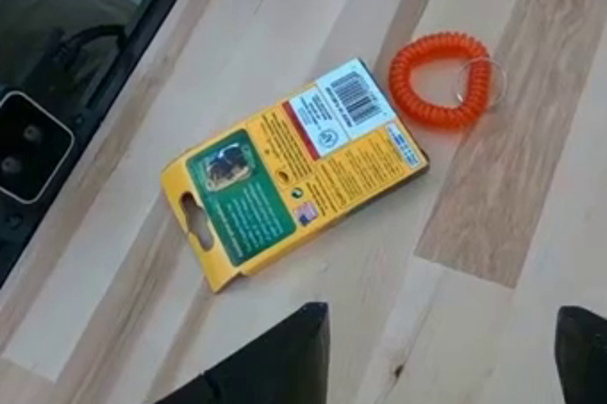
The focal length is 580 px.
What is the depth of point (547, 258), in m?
0.248
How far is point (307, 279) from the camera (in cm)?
26.0
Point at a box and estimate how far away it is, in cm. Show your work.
Pixel: (320, 154)
Endpoints: (185, 231), (395, 115)
Span in the image = sqrt((395 - 185)**2 + (231 - 115)**2) = 240 px
Physical span ~ 11.2 cm
Depth = focal length * physical span / span in the image = 580 * 11.2 / 240 = 27.1 cm
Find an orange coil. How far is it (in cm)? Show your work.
Pixel: (447, 45)
Endpoints: (390, 81), (490, 81)
Span in the image = 490 - 390 = 100 px
Physical span ~ 4.9 cm
Depth = focal length * physical span / span in the image = 580 * 4.9 / 100 = 28.4 cm
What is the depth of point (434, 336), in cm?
24.3
